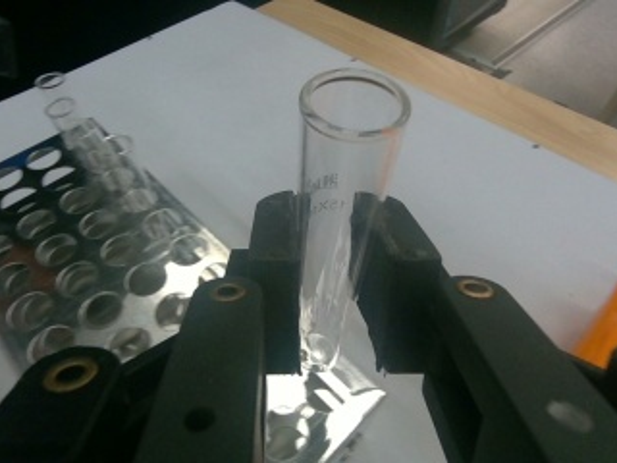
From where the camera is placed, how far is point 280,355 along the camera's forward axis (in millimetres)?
84

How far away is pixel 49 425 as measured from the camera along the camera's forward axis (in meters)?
0.049

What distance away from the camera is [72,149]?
9.54 inches

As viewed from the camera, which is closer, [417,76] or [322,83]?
[322,83]

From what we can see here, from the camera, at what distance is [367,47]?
0.493 meters

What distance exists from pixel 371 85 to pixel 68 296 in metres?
0.173

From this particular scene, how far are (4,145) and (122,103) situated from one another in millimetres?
106

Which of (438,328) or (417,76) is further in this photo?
(417,76)

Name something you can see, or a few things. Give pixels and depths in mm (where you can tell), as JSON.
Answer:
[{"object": "metal rack", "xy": [70, 261], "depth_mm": 198}, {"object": "test tube", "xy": [342, 203]}]

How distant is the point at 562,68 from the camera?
1.694 meters

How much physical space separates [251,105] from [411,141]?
5.95 inches

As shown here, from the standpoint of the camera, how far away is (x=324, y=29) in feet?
1.696

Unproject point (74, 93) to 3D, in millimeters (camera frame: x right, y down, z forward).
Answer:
(-231, -136, 403)

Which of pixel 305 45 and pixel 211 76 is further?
pixel 305 45

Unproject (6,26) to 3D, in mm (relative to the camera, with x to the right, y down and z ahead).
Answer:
(-121, -82, 163)

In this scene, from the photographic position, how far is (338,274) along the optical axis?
0.088m

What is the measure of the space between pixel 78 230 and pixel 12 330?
56 millimetres

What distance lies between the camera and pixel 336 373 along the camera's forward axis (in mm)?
168
